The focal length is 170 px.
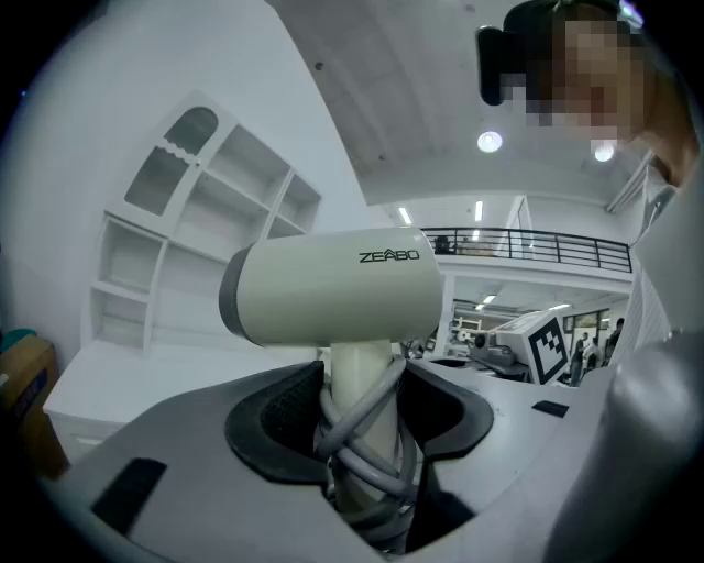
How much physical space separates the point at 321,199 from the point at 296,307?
3.998 feet

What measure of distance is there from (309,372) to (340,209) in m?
1.81

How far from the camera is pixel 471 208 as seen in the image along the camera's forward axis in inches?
171.67

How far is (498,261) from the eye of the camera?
11.212ft

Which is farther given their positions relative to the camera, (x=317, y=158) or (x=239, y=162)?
(x=317, y=158)

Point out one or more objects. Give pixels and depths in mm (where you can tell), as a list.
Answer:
- hair dryer (329, 291): 76 mm
- upright handle (355, 370): 76 mm
- grey cord (374, 472)

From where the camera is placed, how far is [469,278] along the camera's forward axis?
3815 mm

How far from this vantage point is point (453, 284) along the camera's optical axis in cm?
379.3

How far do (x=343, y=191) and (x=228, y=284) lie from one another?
1911 millimetres

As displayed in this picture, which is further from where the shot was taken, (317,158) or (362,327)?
(317,158)

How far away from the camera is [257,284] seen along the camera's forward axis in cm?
7.8

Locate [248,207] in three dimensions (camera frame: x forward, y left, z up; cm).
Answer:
(79.4, 59.5, 41.4)

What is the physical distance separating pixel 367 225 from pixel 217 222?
1811 millimetres

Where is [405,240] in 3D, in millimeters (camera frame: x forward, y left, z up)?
(83, -27, 21)

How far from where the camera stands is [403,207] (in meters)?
5.13

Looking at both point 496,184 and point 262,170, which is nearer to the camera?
point 262,170

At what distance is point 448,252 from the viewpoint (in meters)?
4.50

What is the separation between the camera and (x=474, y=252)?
4.15 m
